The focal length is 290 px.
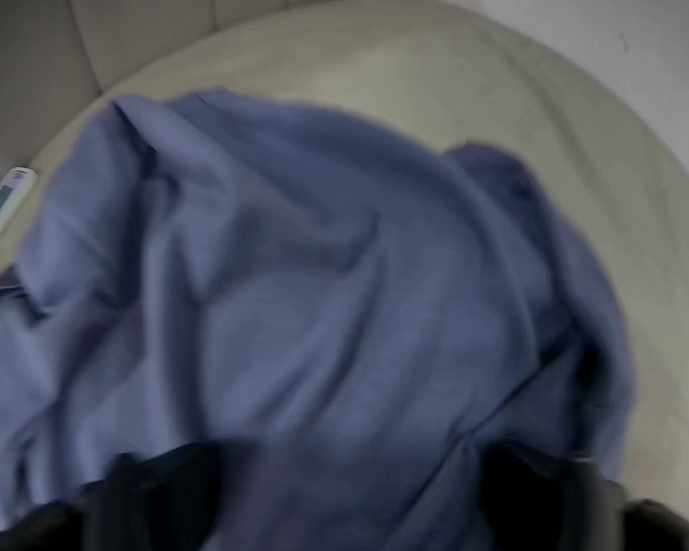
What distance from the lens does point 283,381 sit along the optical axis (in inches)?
3.34

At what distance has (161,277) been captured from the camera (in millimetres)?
93

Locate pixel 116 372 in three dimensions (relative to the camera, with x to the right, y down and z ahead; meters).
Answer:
(-0.090, 0.034, 0.086)

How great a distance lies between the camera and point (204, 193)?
105 mm

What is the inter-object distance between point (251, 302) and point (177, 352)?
1.26 inches

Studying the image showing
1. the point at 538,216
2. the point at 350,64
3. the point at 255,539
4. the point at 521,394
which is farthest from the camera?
the point at 350,64

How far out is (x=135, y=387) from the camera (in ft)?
0.272

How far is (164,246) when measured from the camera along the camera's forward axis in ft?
0.320

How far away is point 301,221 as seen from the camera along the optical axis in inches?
4.10

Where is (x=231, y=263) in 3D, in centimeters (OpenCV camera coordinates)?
(-3.9, -0.5, 9.7)

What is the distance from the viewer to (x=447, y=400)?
8.5cm

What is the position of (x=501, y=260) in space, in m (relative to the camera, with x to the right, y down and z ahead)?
(0.058, -0.007, 0.099)

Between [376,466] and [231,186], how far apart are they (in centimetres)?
11.0

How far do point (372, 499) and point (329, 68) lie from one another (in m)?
0.265

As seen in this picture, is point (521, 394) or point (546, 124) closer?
point (521, 394)

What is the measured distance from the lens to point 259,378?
85mm

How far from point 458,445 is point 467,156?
0.132 m

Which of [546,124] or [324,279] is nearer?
[324,279]

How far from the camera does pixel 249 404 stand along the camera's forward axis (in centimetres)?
8.3

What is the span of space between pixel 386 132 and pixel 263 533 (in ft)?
0.499

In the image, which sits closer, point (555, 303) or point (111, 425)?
point (111, 425)

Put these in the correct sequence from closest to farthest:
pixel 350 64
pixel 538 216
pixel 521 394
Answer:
pixel 521 394, pixel 538 216, pixel 350 64

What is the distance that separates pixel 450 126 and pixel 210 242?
16.0 centimetres
